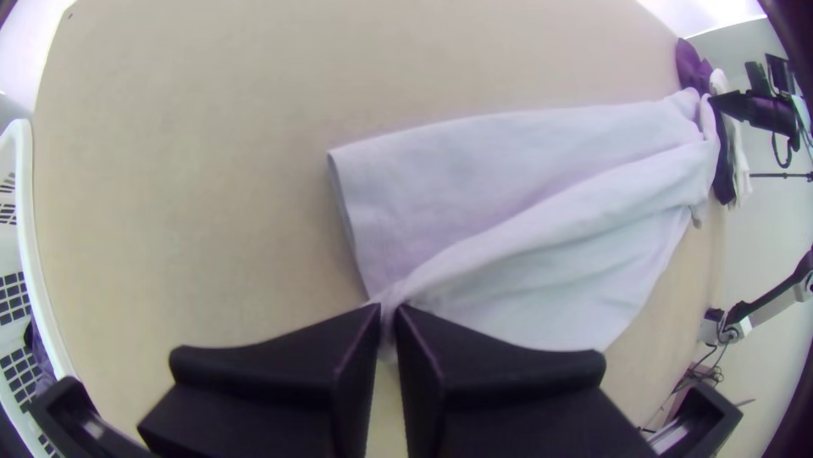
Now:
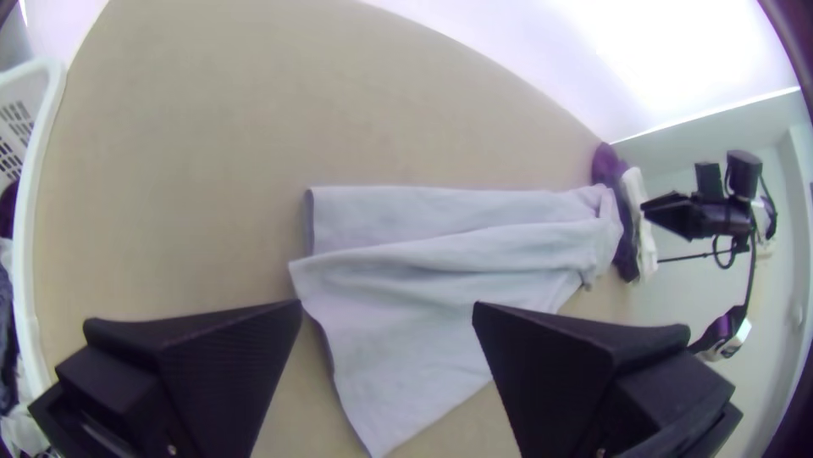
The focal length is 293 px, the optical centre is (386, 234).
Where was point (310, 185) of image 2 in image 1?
[331, 146]
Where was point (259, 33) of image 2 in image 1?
out of view
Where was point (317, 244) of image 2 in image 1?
[359, 232]
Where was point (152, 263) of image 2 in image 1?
[160, 302]
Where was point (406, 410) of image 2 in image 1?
hidden
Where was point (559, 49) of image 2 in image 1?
out of view
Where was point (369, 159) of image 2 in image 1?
[416, 84]
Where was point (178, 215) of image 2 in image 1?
[169, 237]
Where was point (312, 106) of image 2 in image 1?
[313, 34]
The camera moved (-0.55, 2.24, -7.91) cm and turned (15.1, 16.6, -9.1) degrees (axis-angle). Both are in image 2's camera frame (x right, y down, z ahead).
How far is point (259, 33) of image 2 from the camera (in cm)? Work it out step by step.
Same point in image 1: out of view, so can't triangulate
Estimated depth ≈ 20.8 cm
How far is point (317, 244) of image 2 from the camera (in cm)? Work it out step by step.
Same point in image 1: (359, 232)
Lens distortion: small
With the camera's turn undone = (359, 232) rotated by (-15.1, -16.6, 9.1) degrees = (260, 302)
Disparity in y = 302 − 244 = 58 px
Pixels from centre = 302 − 234 = 68 px
Depth = (focal length × move down − pixels from centre × move ahead) ÷ disparity = (293 × 2.24 − 68 × (-7.91)) ÷ 58 = (656.32 − (-537.88)) ÷ 58 = 1194.2 ÷ 58 = 20.6 cm
